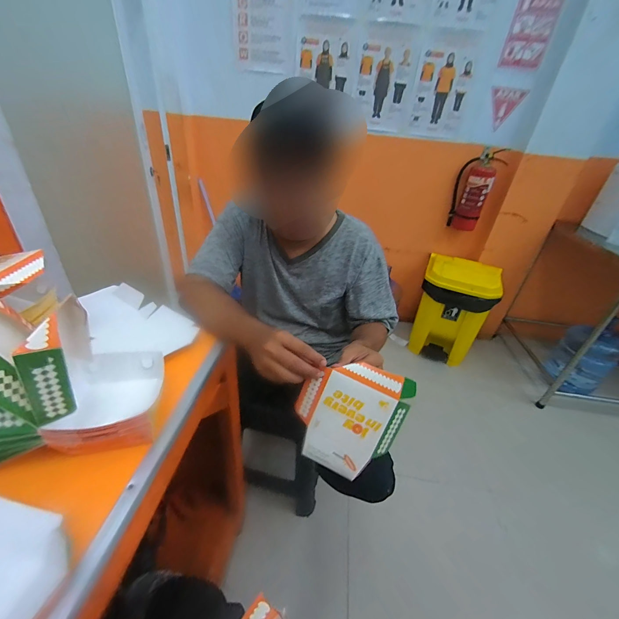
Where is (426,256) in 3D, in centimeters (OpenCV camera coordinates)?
(74.8, -34.0, 188.2)

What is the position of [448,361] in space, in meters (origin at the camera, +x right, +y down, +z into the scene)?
(0.823, 0.307, 1.756)

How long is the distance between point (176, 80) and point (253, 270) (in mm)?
1310

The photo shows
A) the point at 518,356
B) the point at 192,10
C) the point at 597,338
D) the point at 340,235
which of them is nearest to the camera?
the point at 340,235

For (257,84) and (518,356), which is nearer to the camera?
(257,84)

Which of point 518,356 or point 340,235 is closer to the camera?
point 340,235

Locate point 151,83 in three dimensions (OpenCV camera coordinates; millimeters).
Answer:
(-731, -1047, 1369)

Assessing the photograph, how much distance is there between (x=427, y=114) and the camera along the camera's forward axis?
1.448 meters

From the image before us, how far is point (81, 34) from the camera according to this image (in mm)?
1093

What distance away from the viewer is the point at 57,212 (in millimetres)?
1260

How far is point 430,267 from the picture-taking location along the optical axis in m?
1.649

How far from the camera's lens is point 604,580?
1.531 m

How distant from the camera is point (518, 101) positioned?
1.404 m

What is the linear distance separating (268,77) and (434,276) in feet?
4.352

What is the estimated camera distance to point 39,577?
0.873ft

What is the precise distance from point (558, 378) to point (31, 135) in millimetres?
2658

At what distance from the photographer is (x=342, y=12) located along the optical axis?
1.310m

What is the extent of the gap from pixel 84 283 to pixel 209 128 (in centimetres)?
99.2

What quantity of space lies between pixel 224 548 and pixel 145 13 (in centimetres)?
199.7

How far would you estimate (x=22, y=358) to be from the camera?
0.893 feet

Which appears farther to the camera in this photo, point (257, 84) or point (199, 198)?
point (199, 198)

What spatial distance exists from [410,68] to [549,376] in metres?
1.724

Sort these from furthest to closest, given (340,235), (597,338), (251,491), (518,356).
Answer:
1. (518,356)
2. (597,338)
3. (251,491)
4. (340,235)
